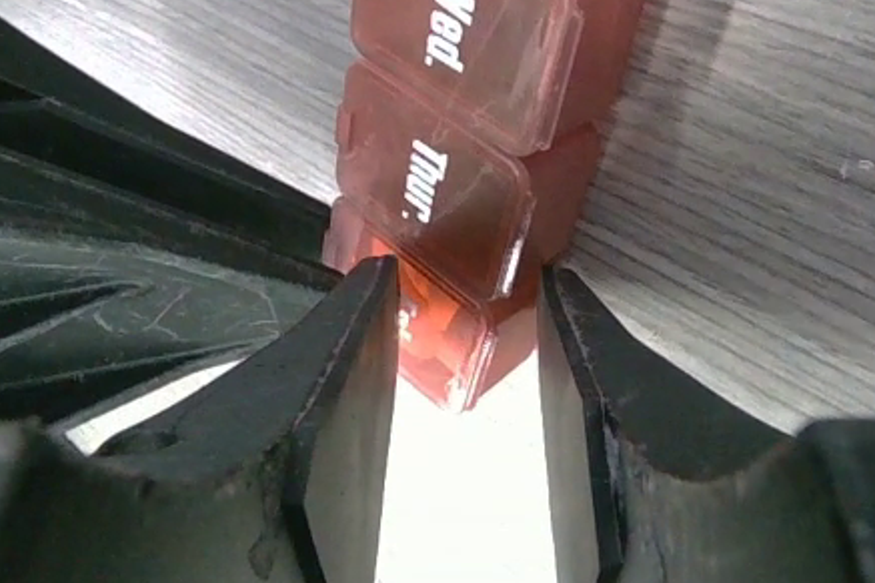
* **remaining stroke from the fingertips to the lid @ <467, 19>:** 0.011 m
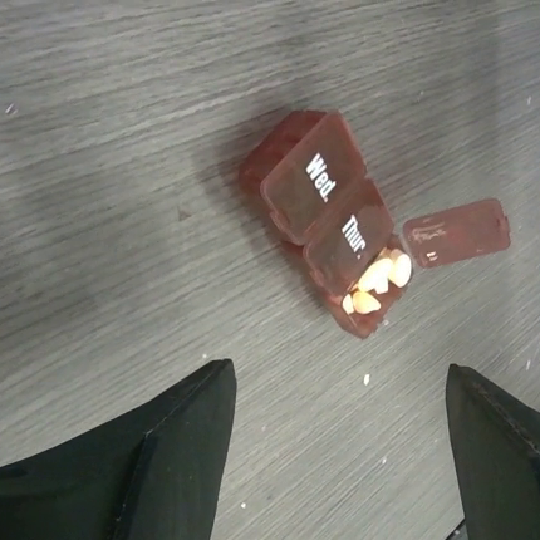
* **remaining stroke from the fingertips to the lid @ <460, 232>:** 0.075 m
